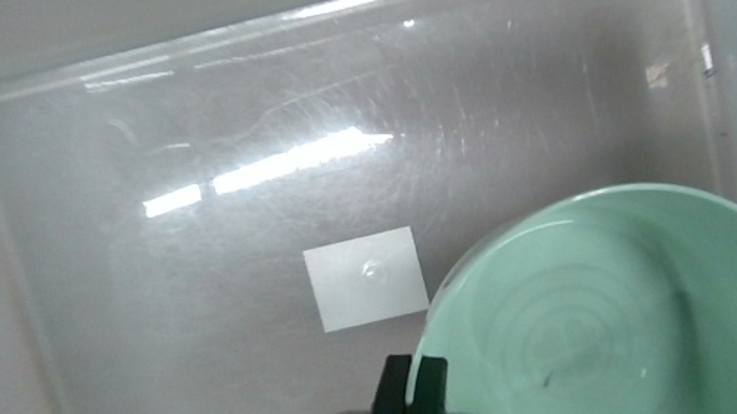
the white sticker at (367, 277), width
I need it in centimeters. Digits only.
4.4
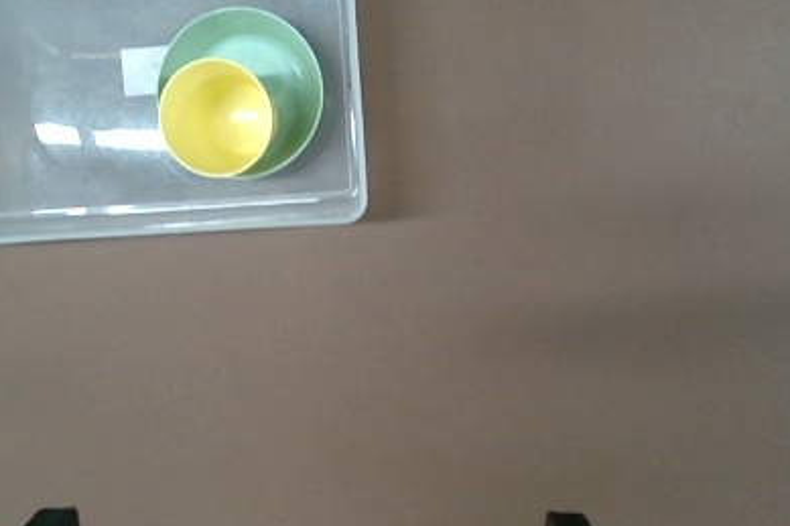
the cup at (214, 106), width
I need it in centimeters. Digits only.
7.7
